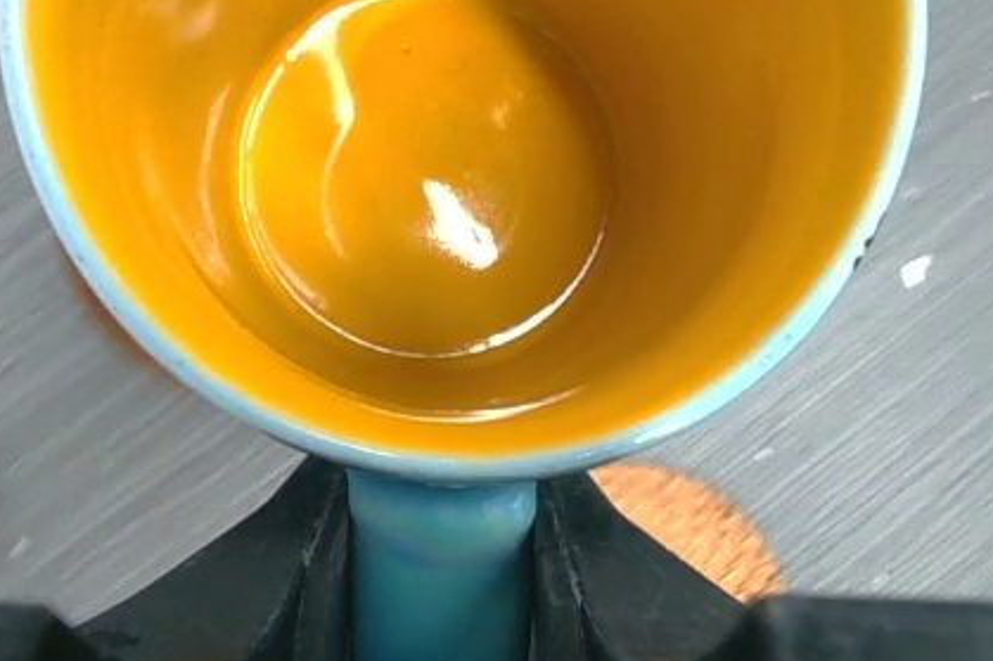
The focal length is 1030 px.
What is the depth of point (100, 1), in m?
0.102
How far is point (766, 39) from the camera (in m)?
0.111
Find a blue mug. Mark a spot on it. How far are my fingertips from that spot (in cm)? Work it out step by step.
Where the fingertips would meet: pixel (440, 445), depth ≈ 14.9 cm
Blue mug: pixel (460, 13), depth ≈ 14.5 cm
Ahead = object depth − fingertip depth = 14.5 − 14.9 = -0.4 cm
Right of the fingertips ≈ 0.3 cm
Down from the fingertips ≈ -6.2 cm
Distance = √(ahead² + right² + down²) = √((-0.4)² + 0.3² + (-6.2)²) = 6.2 cm
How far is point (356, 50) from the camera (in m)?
0.145
